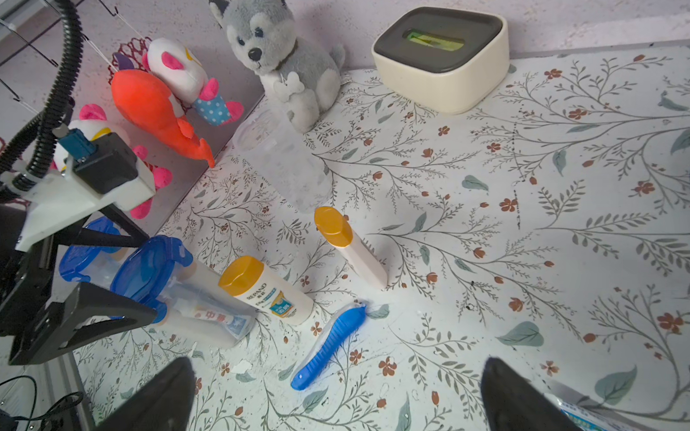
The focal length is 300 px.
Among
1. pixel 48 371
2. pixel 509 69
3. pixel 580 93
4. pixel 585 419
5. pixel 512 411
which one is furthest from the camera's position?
pixel 48 371

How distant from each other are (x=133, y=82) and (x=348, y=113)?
1.335 ft

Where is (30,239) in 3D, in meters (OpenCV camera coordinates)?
(-0.224, 0.016, 0.203)

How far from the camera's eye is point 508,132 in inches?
14.52

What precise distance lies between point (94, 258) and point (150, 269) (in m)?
0.165

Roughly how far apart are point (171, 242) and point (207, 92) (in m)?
0.439

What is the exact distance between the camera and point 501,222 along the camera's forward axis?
1.036 ft

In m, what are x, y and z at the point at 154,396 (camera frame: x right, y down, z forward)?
(-0.050, 0.044, 0.077)

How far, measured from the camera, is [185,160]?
65.7 cm

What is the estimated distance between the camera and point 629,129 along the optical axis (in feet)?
1.010

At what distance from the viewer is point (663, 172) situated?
10.83 inches

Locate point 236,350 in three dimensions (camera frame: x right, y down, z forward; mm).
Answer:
(-140, 162, 380)

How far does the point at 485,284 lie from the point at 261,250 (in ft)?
1.031

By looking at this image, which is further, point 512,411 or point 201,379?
point 201,379

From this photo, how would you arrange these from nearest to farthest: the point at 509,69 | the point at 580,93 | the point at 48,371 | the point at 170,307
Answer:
the point at 170,307 < the point at 580,93 < the point at 509,69 < the point at 48,371

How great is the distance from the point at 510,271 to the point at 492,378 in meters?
0.225

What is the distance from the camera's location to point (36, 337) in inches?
8.29

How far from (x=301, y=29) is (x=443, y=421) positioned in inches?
27.60

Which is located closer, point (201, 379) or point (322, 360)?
point (322, 360)

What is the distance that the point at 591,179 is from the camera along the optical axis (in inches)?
11.76

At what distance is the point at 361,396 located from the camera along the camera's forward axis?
0.948ft

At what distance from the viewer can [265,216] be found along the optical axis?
0.496 metres

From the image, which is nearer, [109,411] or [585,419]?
[585,419]
